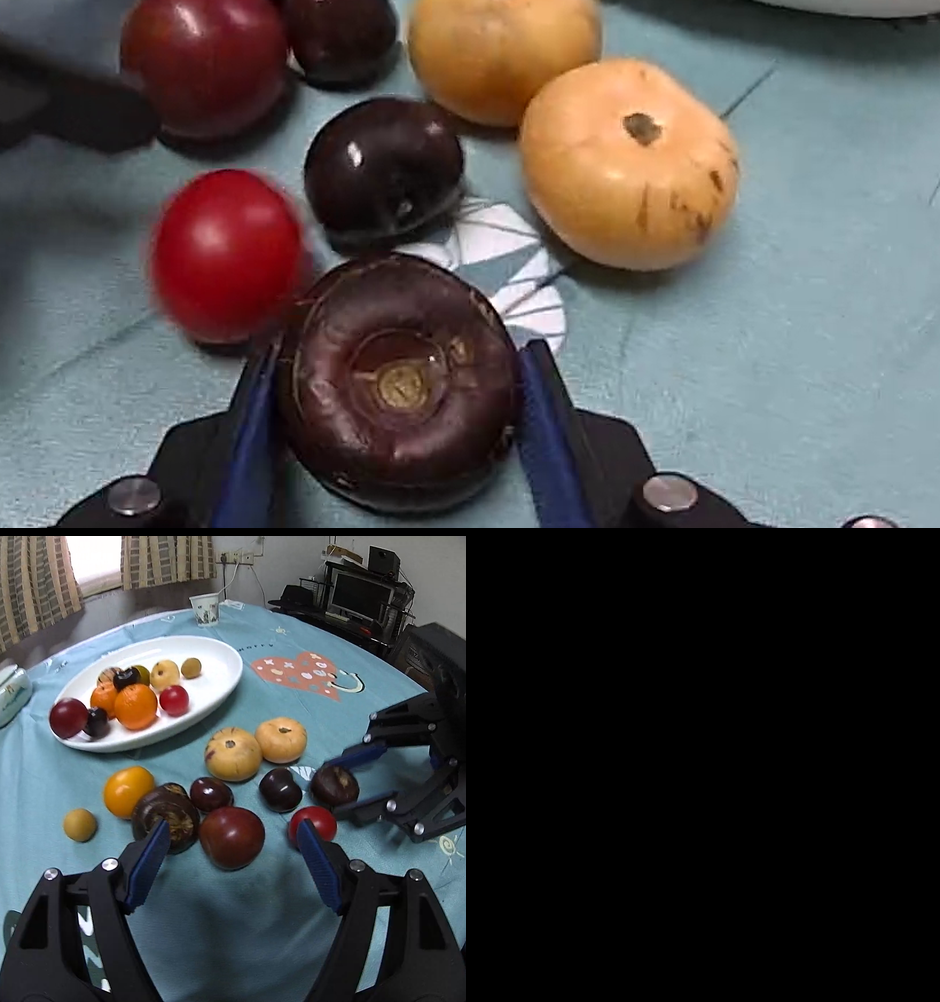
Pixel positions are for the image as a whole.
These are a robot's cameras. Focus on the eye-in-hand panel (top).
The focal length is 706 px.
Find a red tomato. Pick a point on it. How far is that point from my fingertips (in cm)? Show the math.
Where the fingertips would meet: at (411, 378), depth ≈ 12.9 cm
Red tomato: at (226, 251), depth ≈ 11.4 cm
Forward = object depth − fingertip depth = 11.4 − 12.9 = -1.5 cm
Right of the fingertips ≈ -3.1 cm
Down from the fingertips ≈ -2.5 cm
Total distance = √(forward² + right² + down²) = √((-1.5)² + (-3.1)² + (-2.5)²) = 4.3 cm
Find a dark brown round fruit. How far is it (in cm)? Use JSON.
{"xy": [397, 379], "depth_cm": 10.7}
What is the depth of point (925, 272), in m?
0.133
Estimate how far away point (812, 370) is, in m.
0.122
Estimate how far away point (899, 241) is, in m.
0.138
